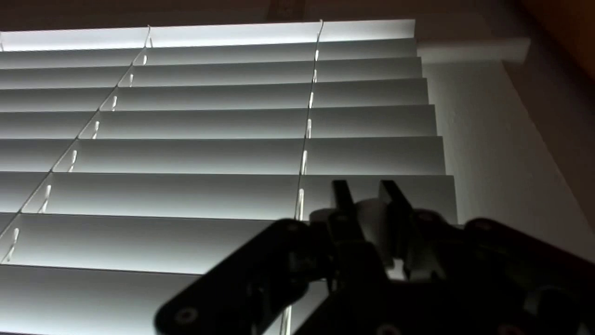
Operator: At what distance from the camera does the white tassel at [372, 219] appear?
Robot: 152 millimeters from the camera.
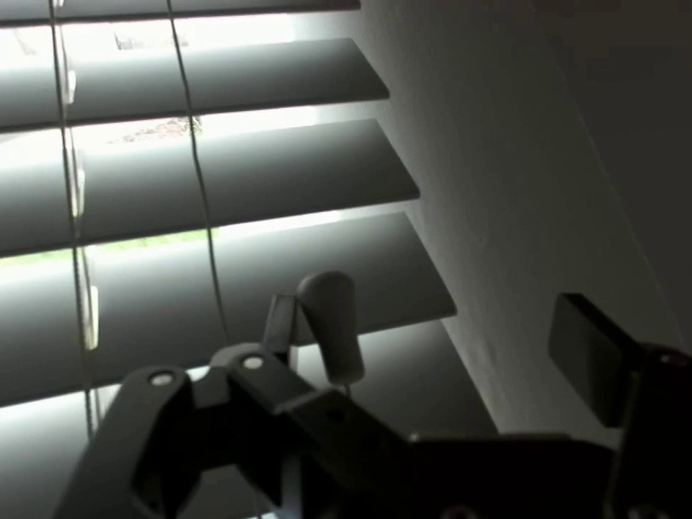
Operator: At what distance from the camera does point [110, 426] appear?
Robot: 95 millimeters from the camera.
